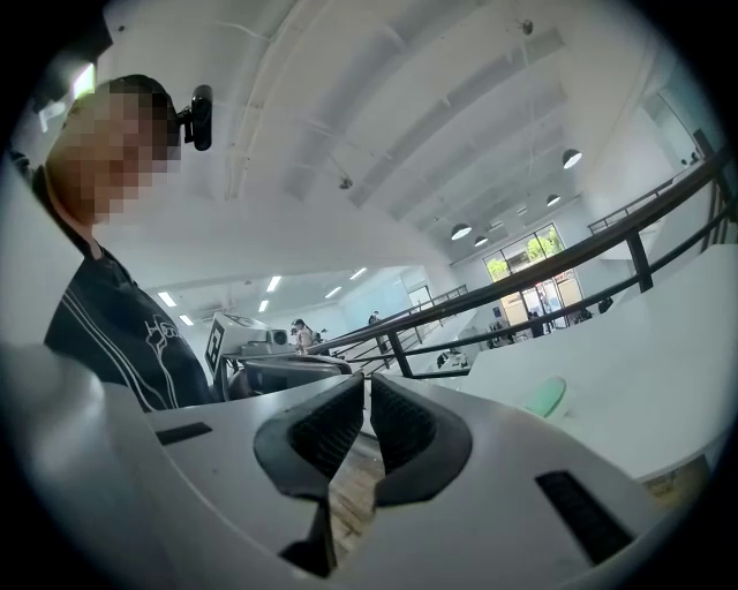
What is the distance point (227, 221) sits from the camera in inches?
83.04

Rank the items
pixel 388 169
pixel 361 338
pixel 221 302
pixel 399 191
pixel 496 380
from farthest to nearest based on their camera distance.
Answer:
1. pixel 221 302
2. pixel 399 191
3. pixel 388 169
4. pixel 361 338
5. pixel 496 380

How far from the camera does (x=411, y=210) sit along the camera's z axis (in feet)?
15.473

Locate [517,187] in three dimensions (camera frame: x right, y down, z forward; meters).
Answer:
(4.942, -3.471, 4.267)

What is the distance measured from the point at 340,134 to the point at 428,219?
4237 millimetres

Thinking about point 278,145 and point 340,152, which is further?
point 340,152

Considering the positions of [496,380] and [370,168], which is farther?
[370,168]

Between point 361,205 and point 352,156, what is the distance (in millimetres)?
1386

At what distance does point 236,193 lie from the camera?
211.8 cm

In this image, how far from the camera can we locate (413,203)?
15.001 ft

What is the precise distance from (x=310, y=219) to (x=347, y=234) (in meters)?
0.906

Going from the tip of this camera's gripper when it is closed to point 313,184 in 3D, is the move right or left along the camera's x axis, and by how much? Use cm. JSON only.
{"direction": "left", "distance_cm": 99.9}

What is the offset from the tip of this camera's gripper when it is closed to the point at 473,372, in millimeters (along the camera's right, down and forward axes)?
(418, 271, 486)

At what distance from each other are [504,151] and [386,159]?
319.5 cm

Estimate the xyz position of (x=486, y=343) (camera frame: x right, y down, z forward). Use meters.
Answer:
(5.574, 2.539, 7.242)

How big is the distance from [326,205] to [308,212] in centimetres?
52.6

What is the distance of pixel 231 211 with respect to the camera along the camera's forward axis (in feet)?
7.059

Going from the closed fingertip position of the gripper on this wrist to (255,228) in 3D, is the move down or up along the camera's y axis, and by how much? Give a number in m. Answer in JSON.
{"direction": "up", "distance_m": 1.046}

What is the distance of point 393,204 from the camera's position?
15.079 feet

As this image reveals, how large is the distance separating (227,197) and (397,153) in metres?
3.203

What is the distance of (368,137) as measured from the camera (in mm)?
2434

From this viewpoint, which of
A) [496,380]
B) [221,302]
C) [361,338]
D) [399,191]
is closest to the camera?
[496,380]

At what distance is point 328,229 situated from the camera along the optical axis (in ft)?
11.319

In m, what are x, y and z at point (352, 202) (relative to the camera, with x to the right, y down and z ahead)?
(-0.417, -2.184, 4.009)

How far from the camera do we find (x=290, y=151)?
2074 millimetres

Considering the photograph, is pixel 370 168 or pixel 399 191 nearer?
pixel 370 168

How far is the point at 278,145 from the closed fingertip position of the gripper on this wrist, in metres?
3.073
